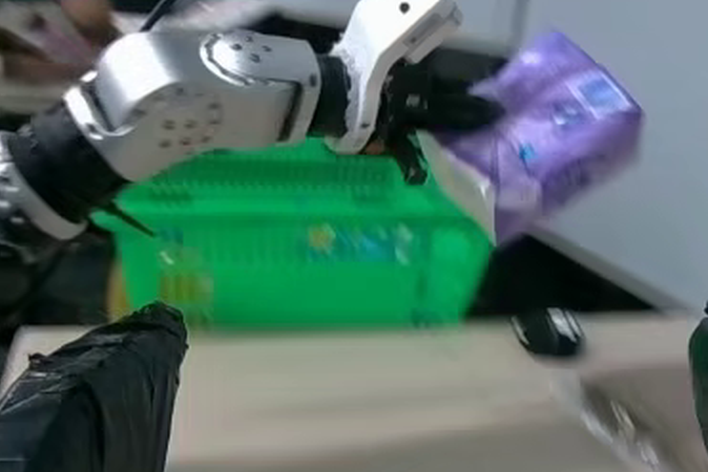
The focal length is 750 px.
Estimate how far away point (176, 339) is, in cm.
9.8
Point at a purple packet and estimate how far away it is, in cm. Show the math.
Pixel: (567, 128)
Opposite edges: (456, 200), (612, 76)
Span in pixels = sqrt((612 - 456)^2 + (200 - 76)^2) = 199 px
True span ≈ 11.4 cm
Depth = focal length * true span / span in pixels = 750 * 11.4 / 199 = 43.0 cm
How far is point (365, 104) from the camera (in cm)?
40.9
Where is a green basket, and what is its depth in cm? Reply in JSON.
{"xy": [287, 237], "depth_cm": 66.6}
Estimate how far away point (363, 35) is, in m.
0.406
